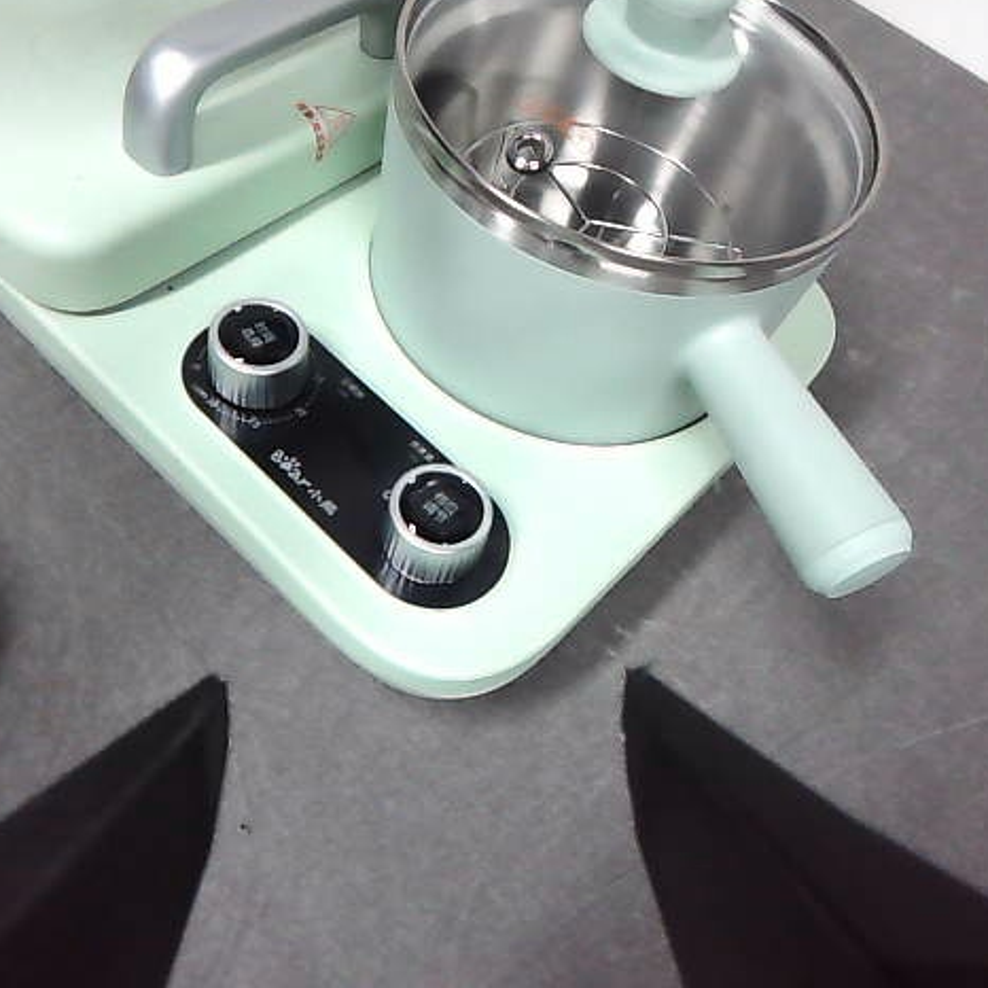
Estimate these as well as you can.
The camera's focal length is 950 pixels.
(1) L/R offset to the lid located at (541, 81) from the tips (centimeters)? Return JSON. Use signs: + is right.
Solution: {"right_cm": 4.4}
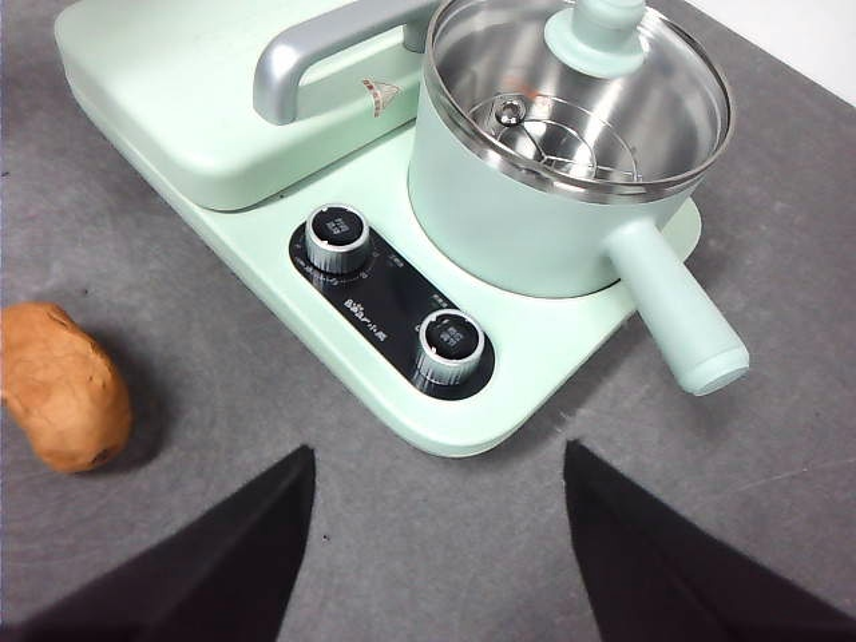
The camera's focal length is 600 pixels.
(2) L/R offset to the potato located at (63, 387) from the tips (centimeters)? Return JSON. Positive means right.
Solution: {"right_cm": -17.3}
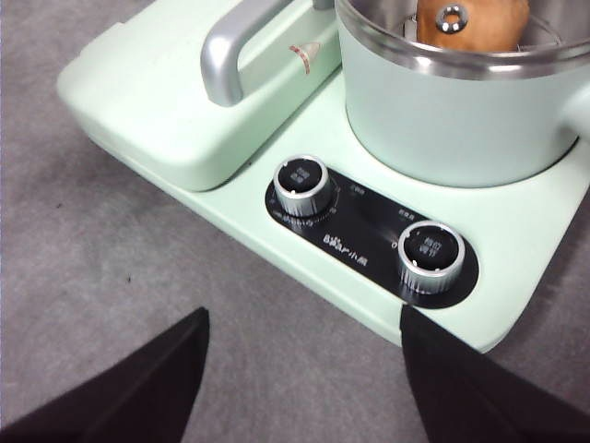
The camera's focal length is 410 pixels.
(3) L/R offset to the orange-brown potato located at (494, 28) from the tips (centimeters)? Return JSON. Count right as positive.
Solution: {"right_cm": 9.7}
